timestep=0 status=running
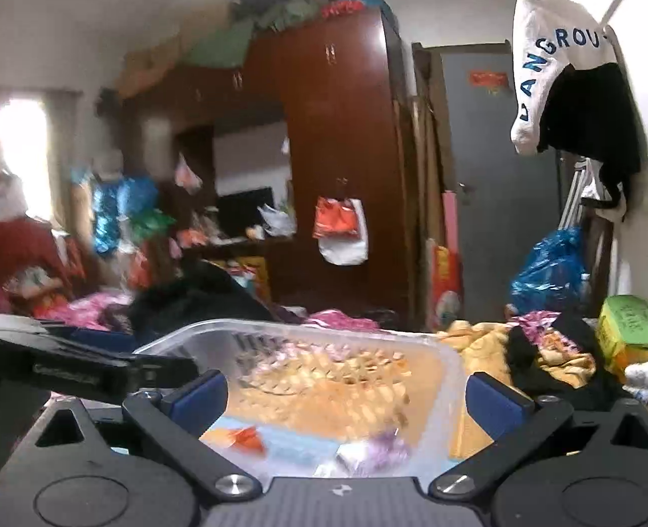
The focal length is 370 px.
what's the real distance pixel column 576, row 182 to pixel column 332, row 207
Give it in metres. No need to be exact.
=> 1.5 metres.
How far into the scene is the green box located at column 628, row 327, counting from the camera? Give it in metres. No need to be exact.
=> 0.8 metres.
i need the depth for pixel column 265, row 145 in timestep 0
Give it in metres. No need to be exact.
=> 3.2 metres.
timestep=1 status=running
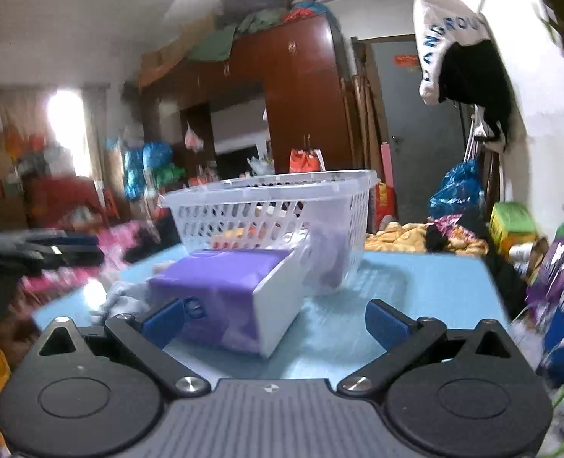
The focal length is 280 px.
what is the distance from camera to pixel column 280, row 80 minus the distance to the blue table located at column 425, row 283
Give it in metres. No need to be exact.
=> 2.2 metres.
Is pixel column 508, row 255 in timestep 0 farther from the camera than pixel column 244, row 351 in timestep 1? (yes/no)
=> Yes.
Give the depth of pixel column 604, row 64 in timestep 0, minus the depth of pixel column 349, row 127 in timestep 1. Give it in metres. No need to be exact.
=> -1.5 metres.
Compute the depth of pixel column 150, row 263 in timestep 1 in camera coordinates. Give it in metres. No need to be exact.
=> 0.5 metres.
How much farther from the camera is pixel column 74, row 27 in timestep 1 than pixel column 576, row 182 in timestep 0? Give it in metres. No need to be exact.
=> 0.7 metres.
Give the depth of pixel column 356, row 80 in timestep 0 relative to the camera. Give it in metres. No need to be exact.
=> 2.3 metres.
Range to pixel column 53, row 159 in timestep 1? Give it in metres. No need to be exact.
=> 2.3 metres.
